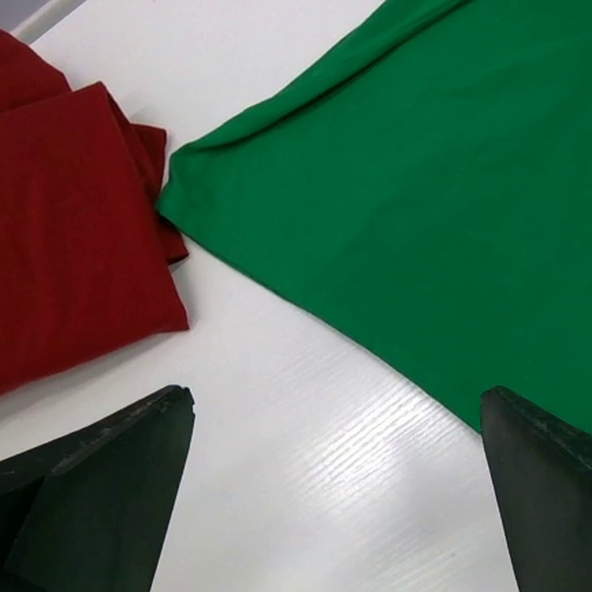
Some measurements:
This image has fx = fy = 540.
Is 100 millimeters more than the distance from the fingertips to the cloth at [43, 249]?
No
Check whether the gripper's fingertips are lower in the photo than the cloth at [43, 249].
Yes
